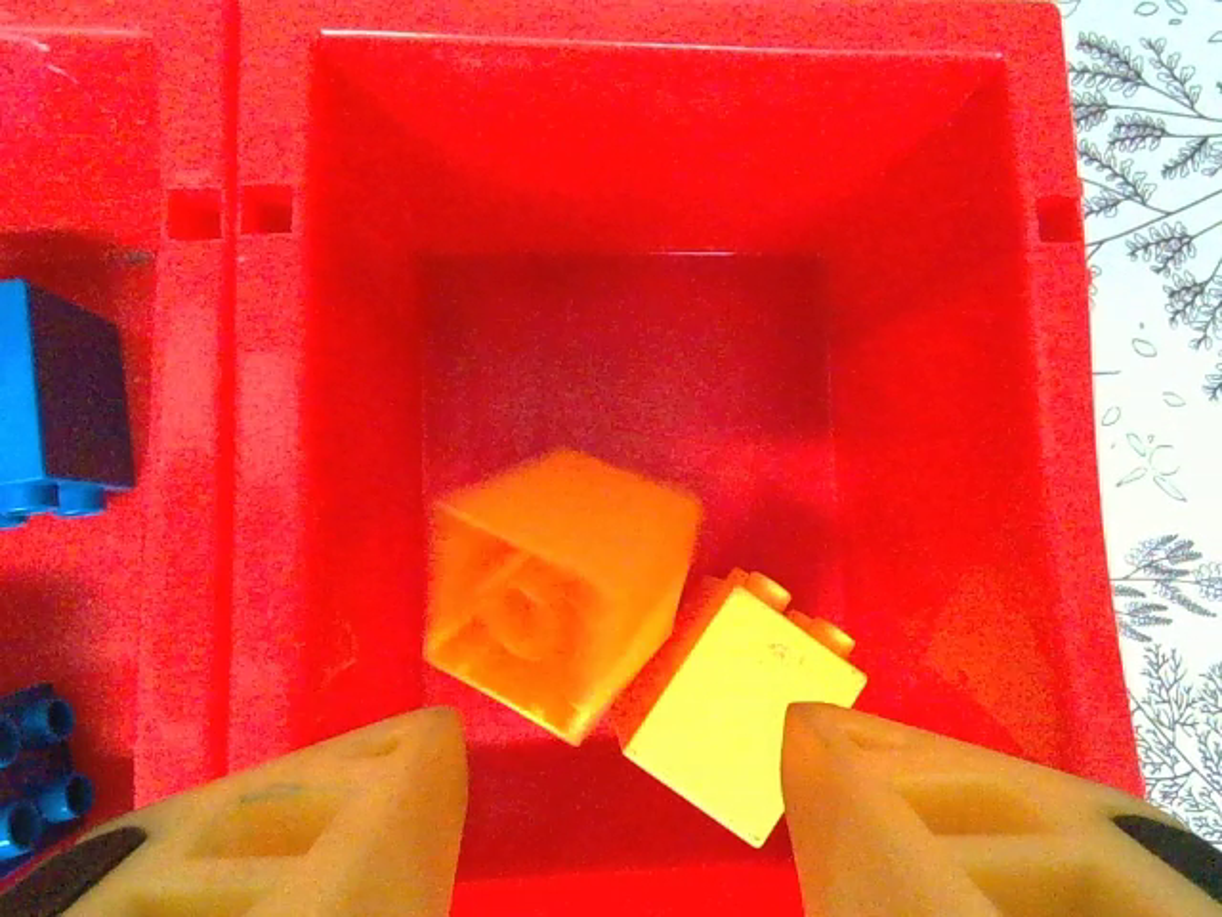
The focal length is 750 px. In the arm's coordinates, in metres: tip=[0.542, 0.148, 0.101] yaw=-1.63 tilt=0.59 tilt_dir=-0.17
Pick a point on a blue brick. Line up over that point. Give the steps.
Blue brick: at (65, 434)
Going straight down, the gripper lands at: (611, 701)
Gap right in the image ≈ -0.104 m
Gap up in the image ≈ 0.049 m
Image right, in the arm's axes = (cos(yaw), sin(yaw)) = (cos(-1.63), sin(-1.63)) = (-0.059, -0.998)
Image up, in the arm's axes = (-sin(yaw), cos(yaw)) = (0.998, -0.059)
Move = gap right × image right + gap up × image up = -0.104 × (-0.059, -0.998) + 0.049 × (0.998, -0.059) = (0.055, 0.101) m
Goal = tip + move = (0.542, 0.148) + (0.055, 0.101) = (0.597, 0.249) m
Length of the move = √(0.055² + 0.101²) = 0.115 m
Lined up before moving (within 0.02 m)? 0.115 ≥ 0.02, so no
